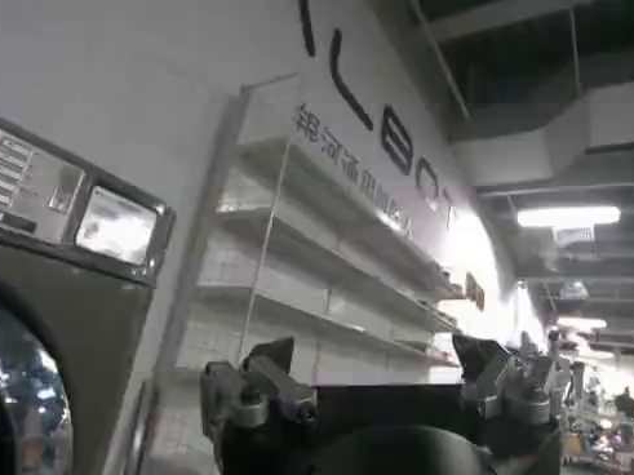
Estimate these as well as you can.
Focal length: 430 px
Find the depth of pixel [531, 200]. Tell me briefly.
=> Relative to the camera, pixel [531, 200] sits at a depth of 609.1 cm.
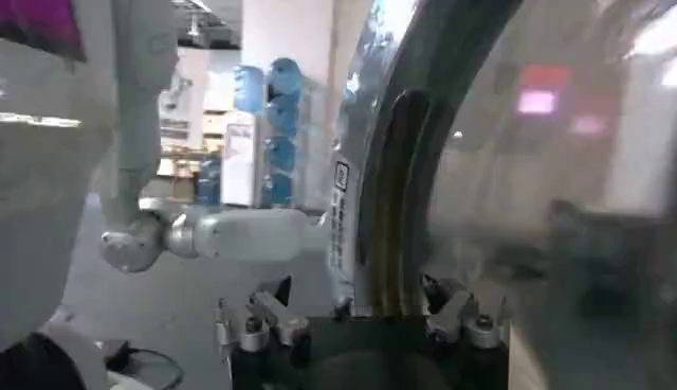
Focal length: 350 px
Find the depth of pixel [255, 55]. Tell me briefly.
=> Relative to the camera, pixel [255, 55] sits at a depth of 369.2 cm.
